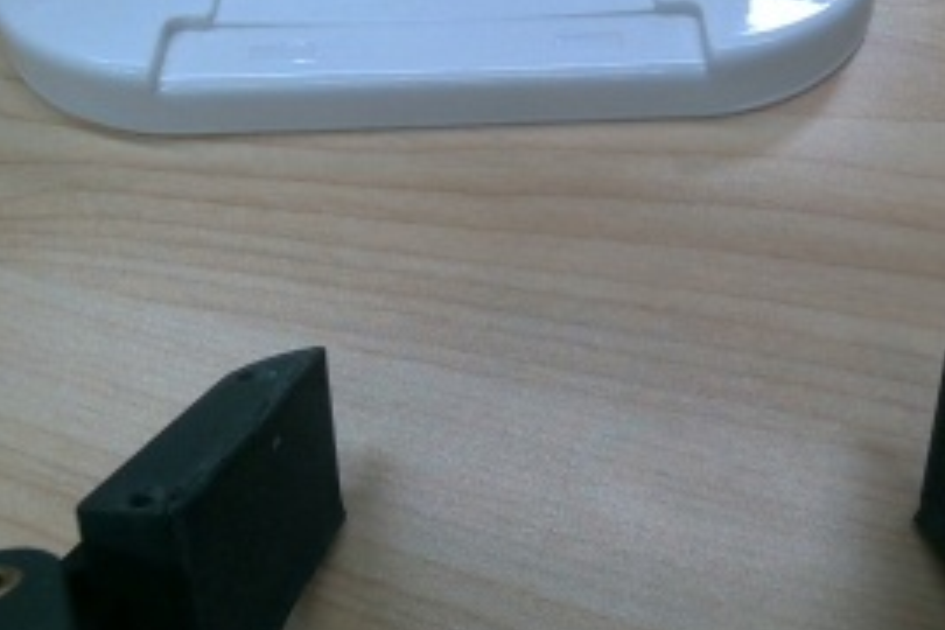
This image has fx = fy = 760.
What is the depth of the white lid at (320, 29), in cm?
13.4
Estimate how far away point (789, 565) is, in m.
0.10
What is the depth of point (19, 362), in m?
0.11
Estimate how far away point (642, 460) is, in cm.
10.6
